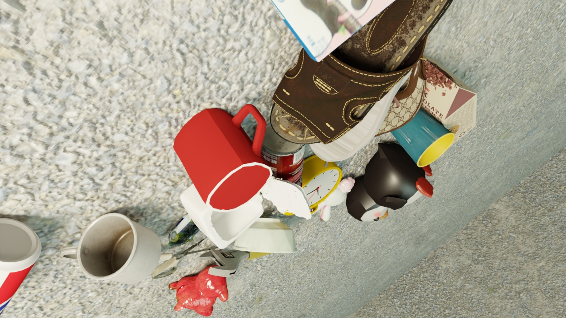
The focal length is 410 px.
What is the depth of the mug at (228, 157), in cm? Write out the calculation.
Edges: (222, 109), (222, 210)
Real size ≈ 12.3 cm
Size in the image = 210 - 109 = 101 px
Depth = focal length · real size / size in the image = 410 · 12.3 / 101 = 49.9 cm
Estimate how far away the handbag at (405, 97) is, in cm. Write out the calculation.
Edges: (423, 63), (375, 135)
Real size ≈ 13.4 cm
Size in the image = √((423 - 375)² + (135 - 63)²) = 87 px
Depth = focal length · real size / size in the image = 410 · 13.4 / 87 = 63.1 cm
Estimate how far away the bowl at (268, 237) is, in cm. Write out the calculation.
Edges: (234, 241), (295, 245)
Real size ≈ 11.4 cm
Size in the image = √((295 - 234)² + (245 - 241)²) = 61 px
Depth = focal length · real size / size in the image = 410 · 11.4 / 61 = 76.6 cm
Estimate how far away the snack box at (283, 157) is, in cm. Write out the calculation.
Edges: (267, 123), (300, 185)
Real size ≈ 10.5 cm
Size in the image = √((300 - 267)² + (185 - 123)²) = 70 px
Depth = focal length · real size / size in the image = 410 · 10.5 / 70 = 61.5 cm
